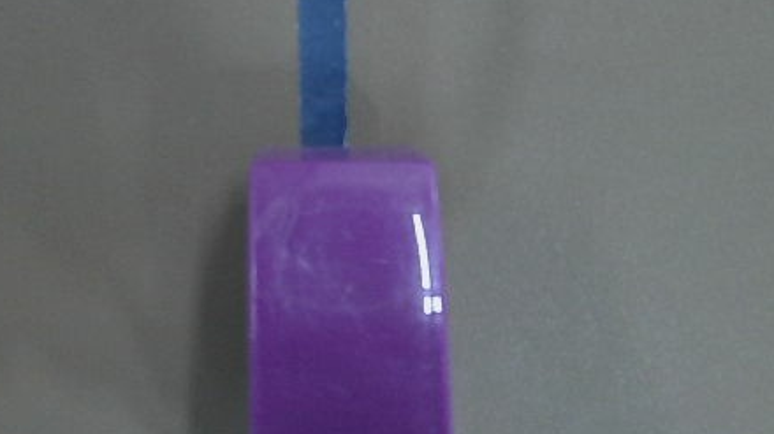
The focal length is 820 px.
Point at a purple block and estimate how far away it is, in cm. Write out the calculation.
Location: (349, 343)
Edge pixels: (252, 345), (447, 343)
Apparent size = √((447 − 252)² + (345 − 343)²) = 195 px
Real size ≈ 3.2 cm
Distance from the camera = focal length × real size ÷ apparent size = 820 × 3.2 ÷ 195 = 13.5 cm
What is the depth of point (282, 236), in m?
0.137
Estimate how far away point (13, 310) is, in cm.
17.5
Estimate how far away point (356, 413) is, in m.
0.134
